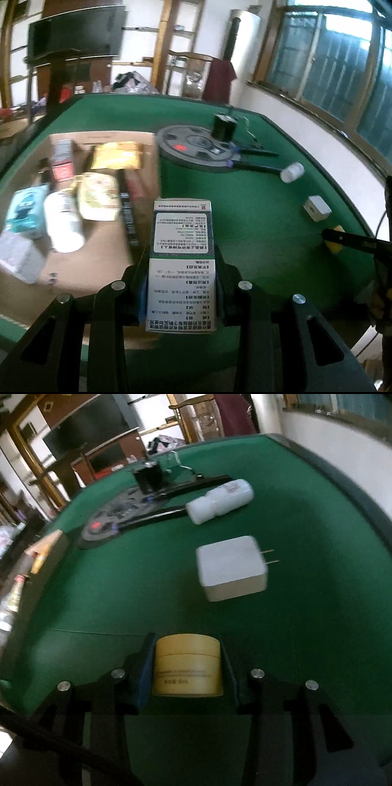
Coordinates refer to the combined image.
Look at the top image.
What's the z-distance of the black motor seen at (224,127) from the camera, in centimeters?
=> About 39.0cm
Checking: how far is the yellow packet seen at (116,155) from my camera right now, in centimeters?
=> About 25.3cm
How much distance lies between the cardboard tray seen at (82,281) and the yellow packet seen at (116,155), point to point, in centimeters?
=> About 17.9cm
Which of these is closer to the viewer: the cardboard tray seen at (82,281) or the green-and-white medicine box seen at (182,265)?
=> The green-and-white medicine box
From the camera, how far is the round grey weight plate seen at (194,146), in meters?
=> About 0.367m
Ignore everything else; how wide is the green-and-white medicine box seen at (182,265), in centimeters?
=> About 3.5cm
